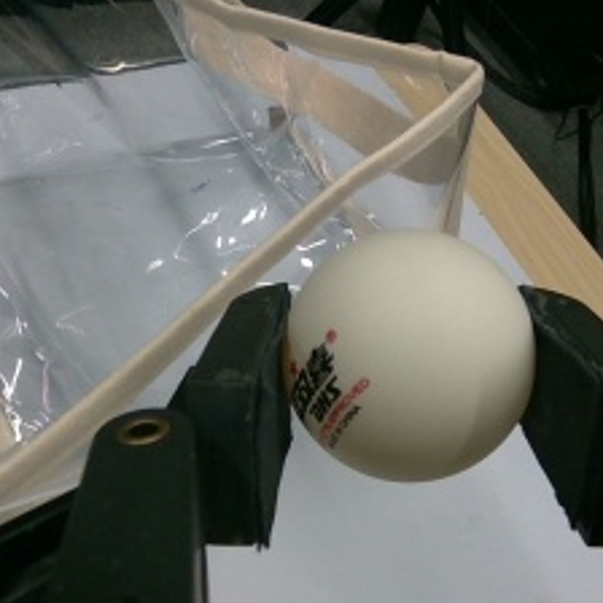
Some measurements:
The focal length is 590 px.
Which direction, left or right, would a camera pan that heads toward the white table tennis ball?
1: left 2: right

2

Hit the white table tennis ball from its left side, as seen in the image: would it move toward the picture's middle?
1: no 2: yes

1

